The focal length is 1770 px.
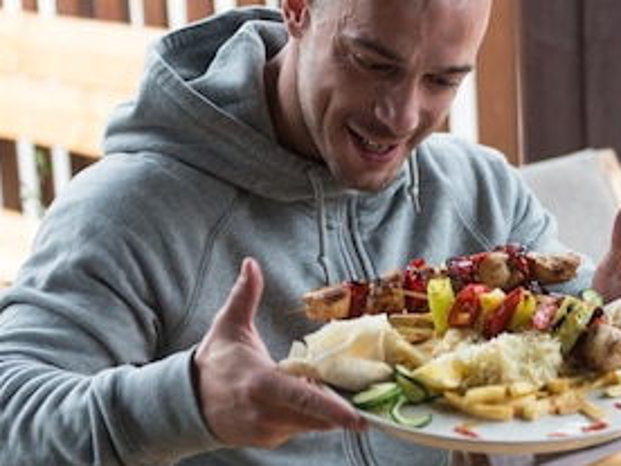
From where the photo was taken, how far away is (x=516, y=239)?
2155 millimetres

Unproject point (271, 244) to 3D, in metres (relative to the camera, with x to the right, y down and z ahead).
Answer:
(-0.04, 0.01, 1.91)

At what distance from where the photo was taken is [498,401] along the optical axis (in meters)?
1.56

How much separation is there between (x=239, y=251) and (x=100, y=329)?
22 centimetres

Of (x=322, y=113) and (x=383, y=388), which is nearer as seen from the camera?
(x=383, y=388)

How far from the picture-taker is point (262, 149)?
189 centimetres

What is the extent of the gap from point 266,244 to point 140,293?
0.18 m

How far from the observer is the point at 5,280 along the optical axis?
142 inches

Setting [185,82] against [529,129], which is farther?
[529,129]

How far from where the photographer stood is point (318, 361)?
1.55 m

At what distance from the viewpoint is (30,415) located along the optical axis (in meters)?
1.58

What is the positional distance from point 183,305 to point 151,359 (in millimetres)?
64

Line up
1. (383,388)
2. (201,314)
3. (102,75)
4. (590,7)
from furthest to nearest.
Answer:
(102,75) → (590,7) → (201,314) → (383,388)

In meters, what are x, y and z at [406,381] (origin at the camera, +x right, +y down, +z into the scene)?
(0.08, 0.13, 1.56)

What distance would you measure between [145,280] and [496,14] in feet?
5.91

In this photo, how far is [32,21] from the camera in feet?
15.1

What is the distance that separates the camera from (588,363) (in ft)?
5.51

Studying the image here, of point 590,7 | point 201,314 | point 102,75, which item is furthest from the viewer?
point 102,75

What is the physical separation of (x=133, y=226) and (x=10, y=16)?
9.94ft

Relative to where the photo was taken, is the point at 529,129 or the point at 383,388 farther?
the point at 529,129

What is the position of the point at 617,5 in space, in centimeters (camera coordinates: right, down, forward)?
(58, -43, 333)

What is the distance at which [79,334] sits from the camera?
1.70m

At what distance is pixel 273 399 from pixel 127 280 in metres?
0.38
